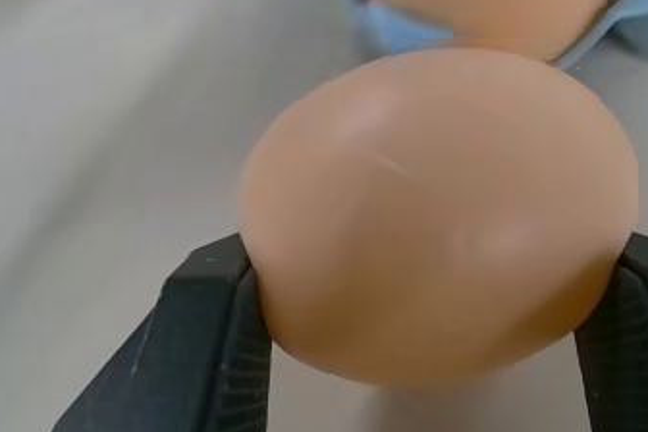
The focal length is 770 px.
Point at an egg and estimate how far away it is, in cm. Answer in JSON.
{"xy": [440, 207], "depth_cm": 7.7}
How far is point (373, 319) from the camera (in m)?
0.079
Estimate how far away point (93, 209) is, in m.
0.131
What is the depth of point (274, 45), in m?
0.159
